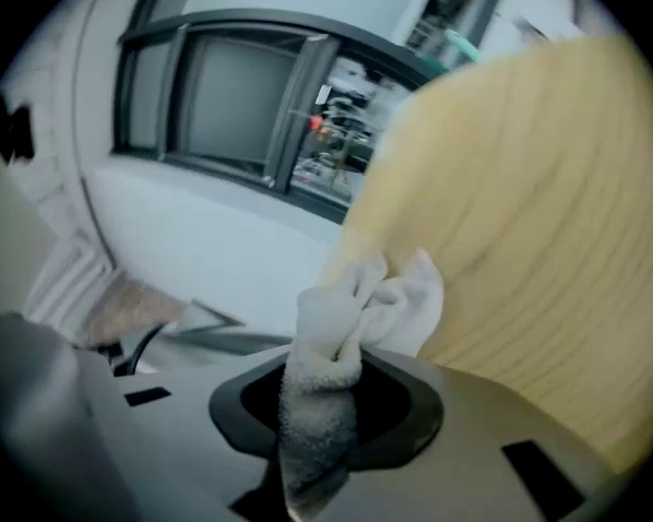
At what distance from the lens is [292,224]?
735 millimetres

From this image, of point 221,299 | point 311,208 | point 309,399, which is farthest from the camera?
point 221,299

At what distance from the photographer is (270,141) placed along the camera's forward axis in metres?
0.91

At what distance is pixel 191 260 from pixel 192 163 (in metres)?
0.59

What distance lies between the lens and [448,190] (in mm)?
110

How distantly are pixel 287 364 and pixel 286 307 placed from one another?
41.96 inches

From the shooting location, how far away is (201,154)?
2.744ft

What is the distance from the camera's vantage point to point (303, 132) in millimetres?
674

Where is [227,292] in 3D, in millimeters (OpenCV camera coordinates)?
(-679, 212, 1026)

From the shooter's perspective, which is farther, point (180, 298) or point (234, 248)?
point (180, 298)

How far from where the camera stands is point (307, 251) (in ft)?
2.54

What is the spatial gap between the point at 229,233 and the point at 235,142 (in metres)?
0.66

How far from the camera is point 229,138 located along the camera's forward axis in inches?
32.81

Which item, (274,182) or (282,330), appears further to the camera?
(282,330)

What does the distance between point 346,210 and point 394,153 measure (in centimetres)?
81.8

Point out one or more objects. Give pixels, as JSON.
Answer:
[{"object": "cloth", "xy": [349, 312]}]

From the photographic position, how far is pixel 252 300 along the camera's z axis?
1062 mm

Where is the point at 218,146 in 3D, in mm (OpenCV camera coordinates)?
(-709, -753, 850)
